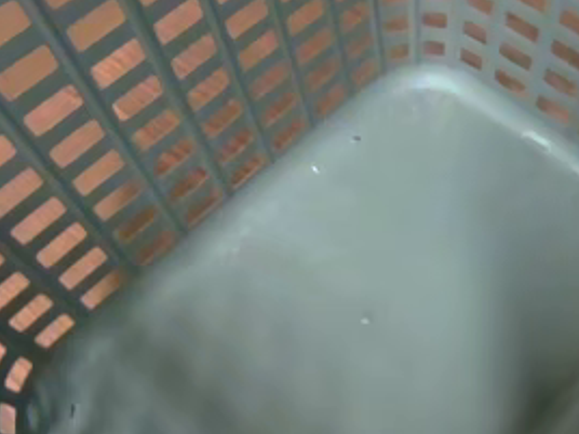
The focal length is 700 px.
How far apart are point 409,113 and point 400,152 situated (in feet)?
0.108

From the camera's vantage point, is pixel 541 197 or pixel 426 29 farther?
pixel 426 29

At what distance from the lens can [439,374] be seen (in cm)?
39.8

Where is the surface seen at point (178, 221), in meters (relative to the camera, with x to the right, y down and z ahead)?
(-0.064, 0.003, 0.444)

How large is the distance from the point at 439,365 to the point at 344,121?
0.186 metres

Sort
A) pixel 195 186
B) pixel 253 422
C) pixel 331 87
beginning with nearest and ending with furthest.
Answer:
pixel 253 422
pixel 195 186
pixel 331 87

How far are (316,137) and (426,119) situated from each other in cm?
7.8

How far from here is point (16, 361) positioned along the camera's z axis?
0.431m

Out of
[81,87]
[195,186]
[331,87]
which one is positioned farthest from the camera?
[331,87]

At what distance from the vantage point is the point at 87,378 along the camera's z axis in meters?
0.435

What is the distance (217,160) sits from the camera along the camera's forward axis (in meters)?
0.437

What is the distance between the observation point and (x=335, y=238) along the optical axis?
455mm

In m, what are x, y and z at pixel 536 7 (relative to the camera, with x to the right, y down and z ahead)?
(0.145, -0.124, 0.404)

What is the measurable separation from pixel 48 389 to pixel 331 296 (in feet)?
0.561

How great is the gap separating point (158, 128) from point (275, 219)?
0.095 metres

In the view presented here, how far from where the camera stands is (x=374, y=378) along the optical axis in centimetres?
40.4

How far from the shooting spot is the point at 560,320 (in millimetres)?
400

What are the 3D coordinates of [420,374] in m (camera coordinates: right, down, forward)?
(0.076, 0.092, 0.401)

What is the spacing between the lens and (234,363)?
16.71 inches

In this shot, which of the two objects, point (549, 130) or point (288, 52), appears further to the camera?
point (549, 130)

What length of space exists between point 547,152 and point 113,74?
0.893 feet

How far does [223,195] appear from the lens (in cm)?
46.2

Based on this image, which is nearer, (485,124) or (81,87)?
(81,87)
